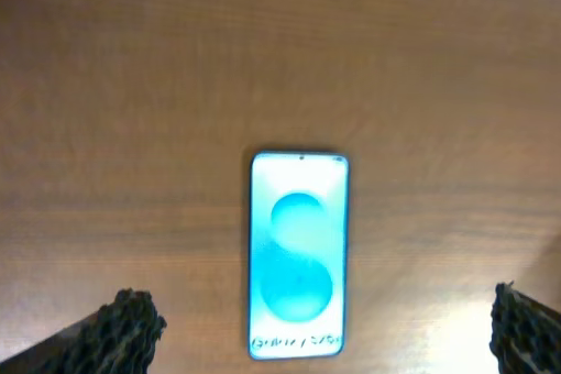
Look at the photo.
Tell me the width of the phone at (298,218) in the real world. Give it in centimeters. 7.5 cm
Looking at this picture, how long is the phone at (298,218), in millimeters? 161 mm
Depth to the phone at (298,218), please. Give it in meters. 0.278 m
